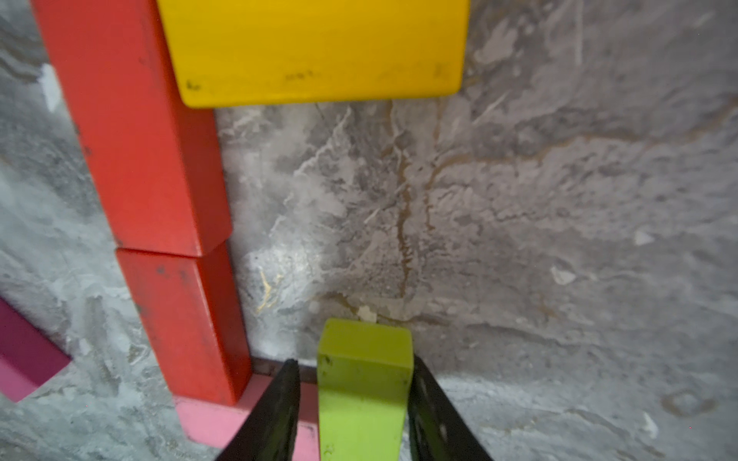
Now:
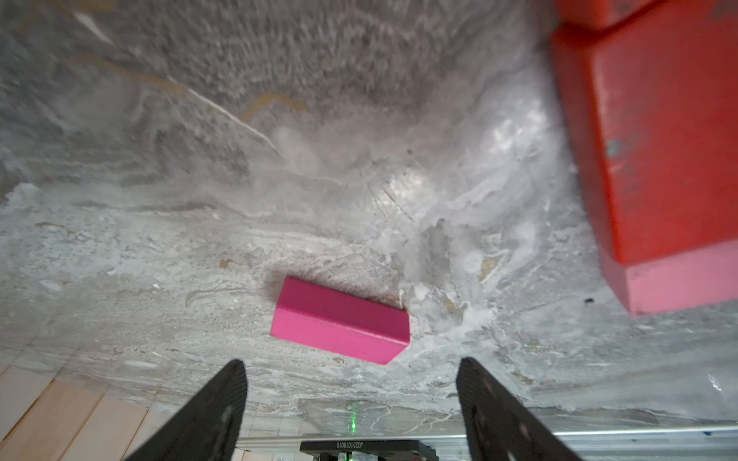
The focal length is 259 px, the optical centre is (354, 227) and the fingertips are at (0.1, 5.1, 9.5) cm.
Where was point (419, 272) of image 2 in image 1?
[84, 329]
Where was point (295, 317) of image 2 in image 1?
out of view
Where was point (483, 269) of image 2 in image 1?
[130, 353]
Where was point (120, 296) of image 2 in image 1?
out of view
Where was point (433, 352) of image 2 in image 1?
[94, 416]
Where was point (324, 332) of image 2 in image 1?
out of view
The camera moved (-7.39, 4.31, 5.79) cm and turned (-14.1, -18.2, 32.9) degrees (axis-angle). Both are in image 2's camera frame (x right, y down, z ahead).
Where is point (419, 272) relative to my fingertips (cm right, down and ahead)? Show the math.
In image 1: (84, 329)
Lens distortion: small
With the camera's turn undone = (84, 329) rotated by (14.1, 18.2, -32.9) degrees = (281, 326)
Disparity in x = 281 - 419 = -138 px
Pixels from centre = 281 - 354 = -73 px
Depth = (focal length · move right - pixels from centre · move ahead) / disparity = (259 · (-7.39) - (-73) · 5.79) / (-138) = (-1914.01 - (-422.67)) / (-138) = -1491.34 / (-138) = 10.8 cm
Right of the camera ≈ 2.7 cm
Down from the camera ≈ 1.7 cm
Offset = (right, down, depth) - fingertips = (2.7, 1.7, 10.8) - (0.1, 5.1, 9.5) = (2.6, -3.4, 1.3) cm
Would closing now pinch that exact spot? no
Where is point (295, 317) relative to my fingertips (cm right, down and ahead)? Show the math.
In image 1: out of view, so can't triangulate
Depth by eye ≈ 10.7 cm
Right of the camera ≈ -2.5 cm
Down from the camera ≈ 3.4 cm
Offset = (right, down, depth) - fingertips = (-2.5, 3.4, 10.7) - (0.1, 5.1, 9.5) = (-2.6, -1.7, 1.2) cm
Would closing now pinch that exact spot? no
